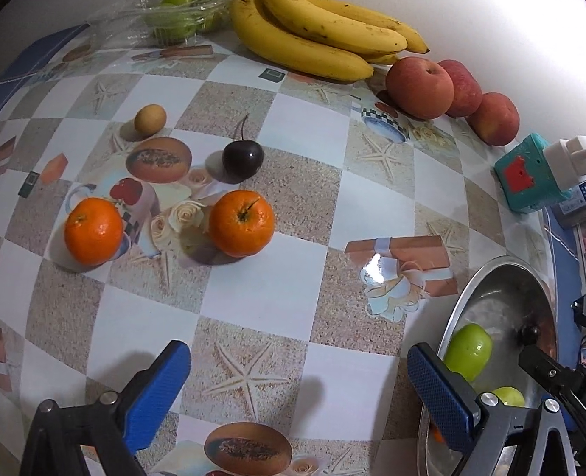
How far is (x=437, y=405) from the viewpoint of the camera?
0.231 ft

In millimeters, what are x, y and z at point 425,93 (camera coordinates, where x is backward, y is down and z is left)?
(-203, -145, -127)

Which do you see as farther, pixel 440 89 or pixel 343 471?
pixel 440 89

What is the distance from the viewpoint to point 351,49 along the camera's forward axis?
0.205 meters

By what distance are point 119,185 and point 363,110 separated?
0.215 meters

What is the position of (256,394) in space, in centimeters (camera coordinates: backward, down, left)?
(-12.9, 8.9, 2.1)

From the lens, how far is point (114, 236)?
0.405 feet

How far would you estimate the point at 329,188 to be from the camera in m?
0.182

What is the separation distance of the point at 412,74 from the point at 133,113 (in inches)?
10.04

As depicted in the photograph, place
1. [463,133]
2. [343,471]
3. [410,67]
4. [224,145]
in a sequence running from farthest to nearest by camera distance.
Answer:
[463,133]
[410,67]
[224,145]
[343,471]

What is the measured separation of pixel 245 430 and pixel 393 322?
0.389ft

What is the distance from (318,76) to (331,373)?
265 mm

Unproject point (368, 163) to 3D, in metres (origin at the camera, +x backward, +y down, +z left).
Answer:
(-0.198, -0.060, -0.060)

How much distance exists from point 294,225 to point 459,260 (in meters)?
0.146

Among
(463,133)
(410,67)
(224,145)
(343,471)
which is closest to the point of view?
(343,471)

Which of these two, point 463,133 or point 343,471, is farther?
point 463,133

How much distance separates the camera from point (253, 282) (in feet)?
0.497

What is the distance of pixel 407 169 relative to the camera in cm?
20.8

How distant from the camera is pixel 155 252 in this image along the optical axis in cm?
14.5

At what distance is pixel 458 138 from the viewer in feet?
0.839

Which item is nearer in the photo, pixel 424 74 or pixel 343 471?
pixel 343 471

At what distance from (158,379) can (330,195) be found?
0.153 m

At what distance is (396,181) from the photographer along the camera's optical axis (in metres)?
0.199
